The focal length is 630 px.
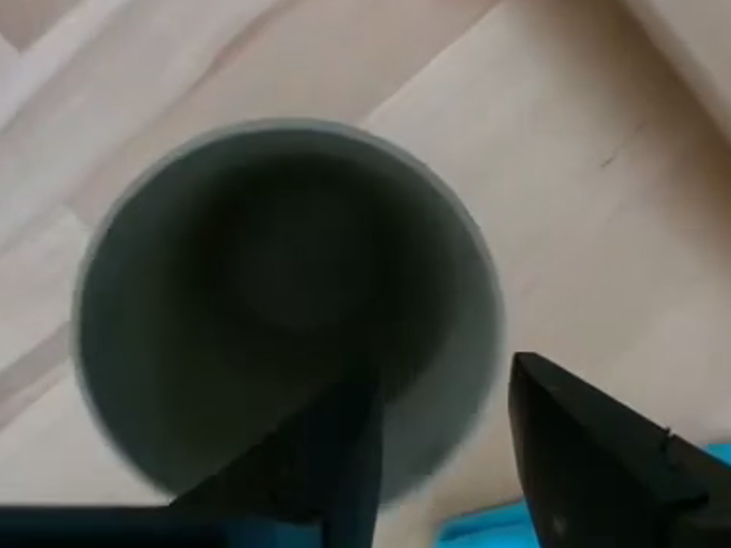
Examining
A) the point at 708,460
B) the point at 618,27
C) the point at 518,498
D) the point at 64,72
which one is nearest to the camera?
the point at 708,460

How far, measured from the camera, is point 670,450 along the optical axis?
6.9 cm

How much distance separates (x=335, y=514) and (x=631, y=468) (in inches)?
1.24

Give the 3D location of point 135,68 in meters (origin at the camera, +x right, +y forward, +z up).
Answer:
(-0.079, 0.216, 0.071)

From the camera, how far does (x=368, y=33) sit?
22.5 cm

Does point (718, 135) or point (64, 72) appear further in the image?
point (718, 135)

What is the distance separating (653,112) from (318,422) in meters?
0.220

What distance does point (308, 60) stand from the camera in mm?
223

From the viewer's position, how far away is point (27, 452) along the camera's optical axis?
0.230 m

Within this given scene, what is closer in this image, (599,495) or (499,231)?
(599,495)

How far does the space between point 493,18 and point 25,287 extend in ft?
0.641

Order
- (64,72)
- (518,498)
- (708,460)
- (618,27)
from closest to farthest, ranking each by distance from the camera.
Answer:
(708,460), (64,72), (618,27), (518,498)

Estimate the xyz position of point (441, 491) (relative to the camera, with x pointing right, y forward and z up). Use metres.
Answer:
(0.031, 0.255, -0.089)

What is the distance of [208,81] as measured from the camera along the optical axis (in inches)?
8.64

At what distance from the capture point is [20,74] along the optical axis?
211 mm

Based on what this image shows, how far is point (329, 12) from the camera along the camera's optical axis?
0.222 metres

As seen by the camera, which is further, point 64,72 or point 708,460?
point 64,72

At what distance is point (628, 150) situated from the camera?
9.64 inches

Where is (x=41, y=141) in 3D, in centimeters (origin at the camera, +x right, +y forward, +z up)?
(-11.1, 21.5, 4.6)

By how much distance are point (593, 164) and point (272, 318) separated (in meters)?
0.138

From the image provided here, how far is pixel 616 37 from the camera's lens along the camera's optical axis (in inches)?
9.32

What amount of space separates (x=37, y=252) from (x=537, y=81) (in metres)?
0.193
